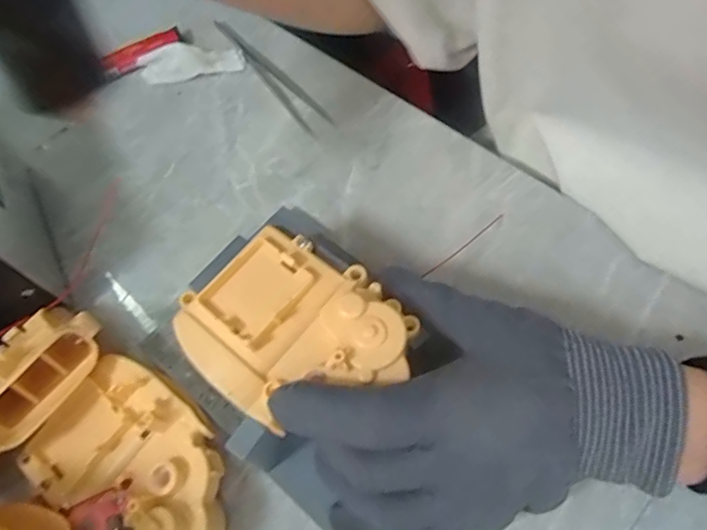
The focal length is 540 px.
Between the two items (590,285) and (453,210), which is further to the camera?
(453,210)

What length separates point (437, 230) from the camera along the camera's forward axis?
301mm

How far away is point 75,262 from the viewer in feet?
1.04

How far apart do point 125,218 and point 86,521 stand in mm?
175

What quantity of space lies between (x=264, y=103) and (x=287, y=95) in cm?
1.6

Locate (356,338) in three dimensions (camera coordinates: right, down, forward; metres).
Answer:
(0.001, 0.028, 0.208)

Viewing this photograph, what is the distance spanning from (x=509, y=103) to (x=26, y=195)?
29.3 centimetres

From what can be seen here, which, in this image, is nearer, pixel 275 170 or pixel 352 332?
pixel 352 332

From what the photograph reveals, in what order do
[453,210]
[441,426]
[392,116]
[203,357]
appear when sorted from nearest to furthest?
1. [441,426]
2. [203,357]
3. [453,210]
4. [392,116]

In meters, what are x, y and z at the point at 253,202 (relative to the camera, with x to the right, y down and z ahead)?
(-0.060, -0.038, 0.324)

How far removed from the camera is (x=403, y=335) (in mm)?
211

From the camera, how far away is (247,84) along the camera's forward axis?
367 mm

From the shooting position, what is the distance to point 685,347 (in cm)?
25.8

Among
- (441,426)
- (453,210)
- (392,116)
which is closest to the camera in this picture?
(441,426)

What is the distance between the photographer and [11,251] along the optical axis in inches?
11.26

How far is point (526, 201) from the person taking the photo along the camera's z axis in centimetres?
30.4

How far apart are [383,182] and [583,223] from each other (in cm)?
11.4

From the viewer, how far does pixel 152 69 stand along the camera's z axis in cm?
37.6

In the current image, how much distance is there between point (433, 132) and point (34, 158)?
263mm

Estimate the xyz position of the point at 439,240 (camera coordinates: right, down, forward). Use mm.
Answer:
(48, -14, 298)

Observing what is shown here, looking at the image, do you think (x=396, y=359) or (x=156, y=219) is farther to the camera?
(x=156, y=219)

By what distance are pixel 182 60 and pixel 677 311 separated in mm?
342

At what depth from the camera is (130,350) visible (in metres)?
0.29
